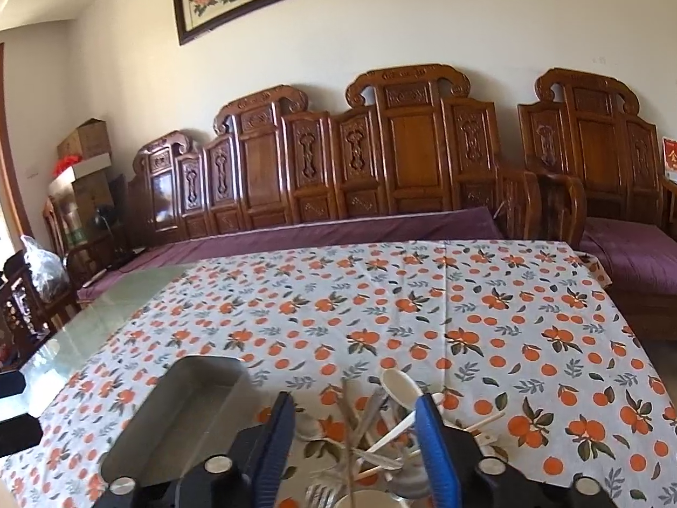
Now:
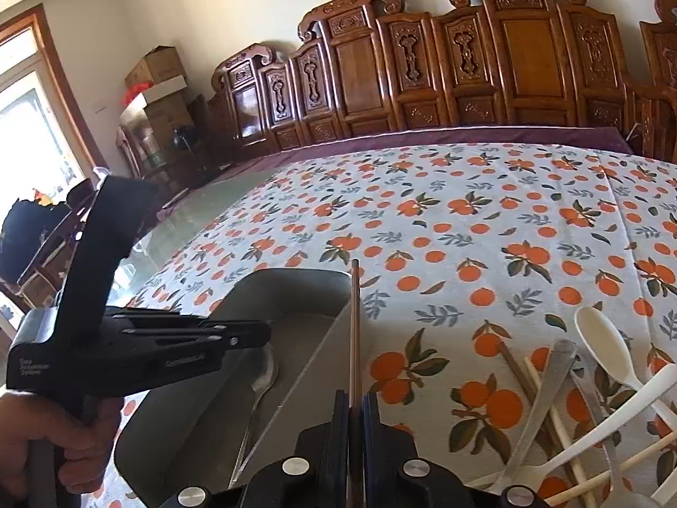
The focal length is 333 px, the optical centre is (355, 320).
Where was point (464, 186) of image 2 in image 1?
[329, 287]
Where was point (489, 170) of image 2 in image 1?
[351, 271]
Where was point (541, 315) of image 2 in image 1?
[366, 377]
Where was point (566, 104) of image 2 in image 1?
[441, 191]
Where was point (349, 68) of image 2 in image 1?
[254, 163]
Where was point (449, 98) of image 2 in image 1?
[338, 193]
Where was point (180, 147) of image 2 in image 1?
[100, 226]
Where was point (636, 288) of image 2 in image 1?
[440, 351]
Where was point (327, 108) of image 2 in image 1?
[233, 200]
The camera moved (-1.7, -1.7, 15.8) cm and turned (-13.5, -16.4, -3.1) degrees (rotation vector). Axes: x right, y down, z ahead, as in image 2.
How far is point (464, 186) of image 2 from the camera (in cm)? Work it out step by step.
Same point in image 1: (329, 287)
Lens distortion: too large to triangulate
Depth by eye ≈ 40.8 cm
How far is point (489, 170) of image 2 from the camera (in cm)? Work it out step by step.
Same point in image 1: (351, 271)
Lens distortion: too large to triangulate
Depth by eye ≈ 43.0 cm
